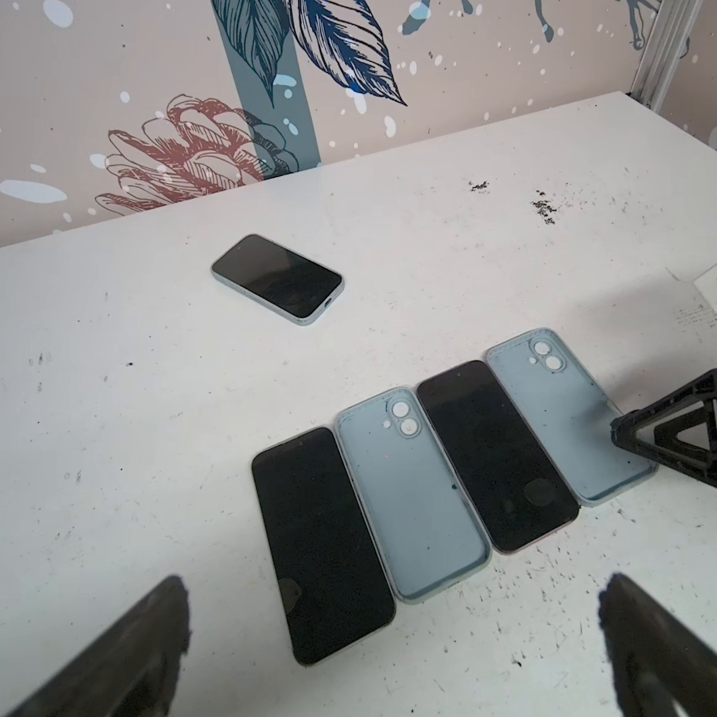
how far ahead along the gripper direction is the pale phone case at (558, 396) Roughly 250 millimetres ahead of the tips.
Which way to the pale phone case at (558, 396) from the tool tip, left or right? Confirmed: right.
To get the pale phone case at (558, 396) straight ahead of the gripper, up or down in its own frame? Move down.
